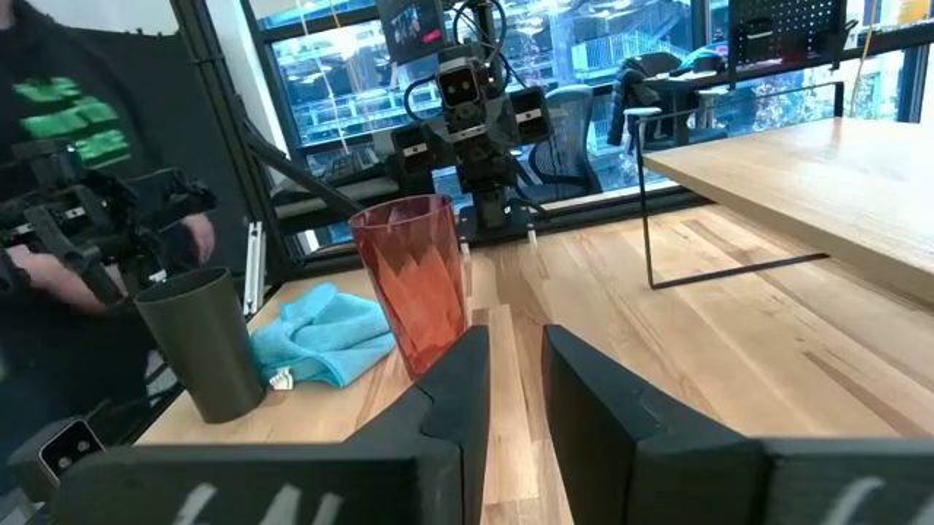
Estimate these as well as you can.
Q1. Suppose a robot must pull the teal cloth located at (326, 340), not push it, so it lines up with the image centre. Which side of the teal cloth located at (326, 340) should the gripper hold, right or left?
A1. Right

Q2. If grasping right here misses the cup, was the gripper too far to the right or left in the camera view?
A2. Right

